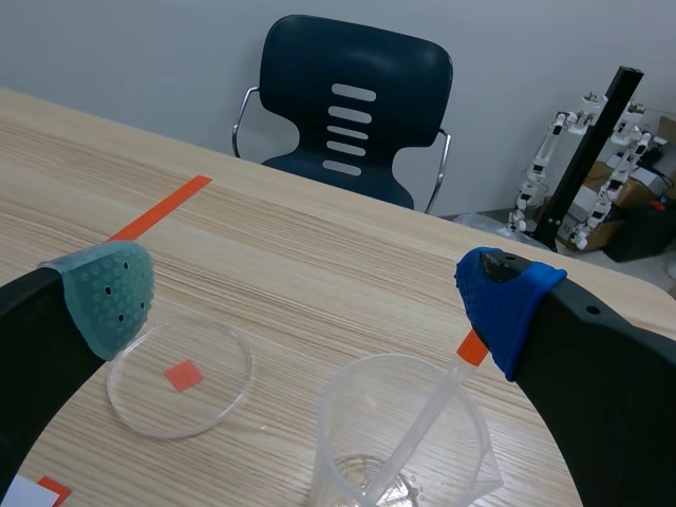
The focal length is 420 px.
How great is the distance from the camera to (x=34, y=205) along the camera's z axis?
39.7 centimetres

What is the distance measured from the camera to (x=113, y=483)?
0.226 metres

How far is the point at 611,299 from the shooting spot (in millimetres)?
417

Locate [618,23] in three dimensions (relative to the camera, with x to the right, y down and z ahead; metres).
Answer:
(0.870, -0.723, 1.294)

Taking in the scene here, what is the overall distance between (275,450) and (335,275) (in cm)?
16.9

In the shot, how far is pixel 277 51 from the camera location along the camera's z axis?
933mm

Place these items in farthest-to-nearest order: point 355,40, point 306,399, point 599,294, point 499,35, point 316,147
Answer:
point 499,35
point 316,147
point 355,40
point 599,294
point 306,399

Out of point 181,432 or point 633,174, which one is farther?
point 633,174

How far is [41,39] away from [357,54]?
27.88 inches

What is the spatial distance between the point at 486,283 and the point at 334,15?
112.9cm

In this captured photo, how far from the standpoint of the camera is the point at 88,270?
86mm

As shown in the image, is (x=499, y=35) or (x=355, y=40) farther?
(x=499, y=35)

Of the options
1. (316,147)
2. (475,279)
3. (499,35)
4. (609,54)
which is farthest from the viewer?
(609,54)

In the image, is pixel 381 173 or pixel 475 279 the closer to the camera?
pixel 475 279

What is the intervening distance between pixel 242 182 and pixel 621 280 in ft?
1.441

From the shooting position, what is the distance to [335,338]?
32.8cm

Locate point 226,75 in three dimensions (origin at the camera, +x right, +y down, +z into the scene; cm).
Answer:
(-30.5, -45.6, 106.5)

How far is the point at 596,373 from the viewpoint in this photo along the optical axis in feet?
0.241

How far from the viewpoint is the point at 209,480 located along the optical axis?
9.22 inches

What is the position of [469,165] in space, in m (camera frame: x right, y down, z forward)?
(0.466, -0.321, 1.538)

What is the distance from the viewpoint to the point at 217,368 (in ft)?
0.952

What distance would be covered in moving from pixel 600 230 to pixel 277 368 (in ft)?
5.887

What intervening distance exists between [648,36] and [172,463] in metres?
1.788
